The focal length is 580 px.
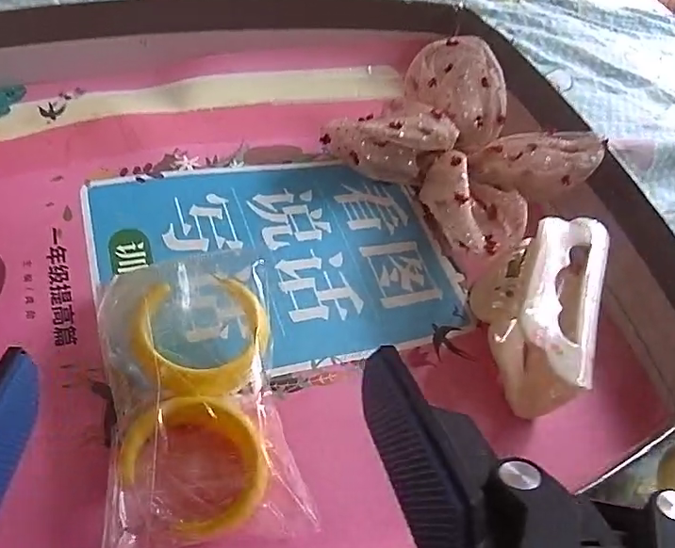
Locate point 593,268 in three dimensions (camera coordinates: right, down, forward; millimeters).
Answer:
(91, 0, 191)

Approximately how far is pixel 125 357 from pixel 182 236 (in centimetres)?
5.4

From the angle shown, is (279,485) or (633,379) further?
(633,379)

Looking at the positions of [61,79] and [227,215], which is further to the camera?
[61,79]

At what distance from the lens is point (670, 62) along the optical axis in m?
0.432

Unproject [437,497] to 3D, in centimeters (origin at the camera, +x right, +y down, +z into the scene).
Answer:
(1.7, 3.4, 8.3)

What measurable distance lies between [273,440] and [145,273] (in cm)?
6.0

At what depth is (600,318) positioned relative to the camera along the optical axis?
21.7cm

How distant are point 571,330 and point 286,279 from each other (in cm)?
9.3

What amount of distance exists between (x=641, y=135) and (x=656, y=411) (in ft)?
0.617

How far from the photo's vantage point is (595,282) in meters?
0.189

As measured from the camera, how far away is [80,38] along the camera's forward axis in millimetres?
214

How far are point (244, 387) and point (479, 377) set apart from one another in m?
0.082

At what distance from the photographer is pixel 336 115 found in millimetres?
251

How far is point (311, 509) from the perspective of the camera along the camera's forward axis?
145mm

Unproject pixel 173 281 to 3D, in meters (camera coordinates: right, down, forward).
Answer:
(-0.046, 0.002, 0.161)

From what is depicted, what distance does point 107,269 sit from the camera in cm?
17.1

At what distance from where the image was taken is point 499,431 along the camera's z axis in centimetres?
17.5

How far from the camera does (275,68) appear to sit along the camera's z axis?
25.6cm

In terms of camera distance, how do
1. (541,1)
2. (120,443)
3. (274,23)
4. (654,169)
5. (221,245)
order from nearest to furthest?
(120,443) → (221,245) → (274,23) → (654,169) → (541,1)

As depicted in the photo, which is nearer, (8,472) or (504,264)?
(8,472)

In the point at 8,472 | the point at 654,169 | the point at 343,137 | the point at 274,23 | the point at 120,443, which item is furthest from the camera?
the point at 654,169

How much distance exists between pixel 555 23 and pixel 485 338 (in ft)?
1.007
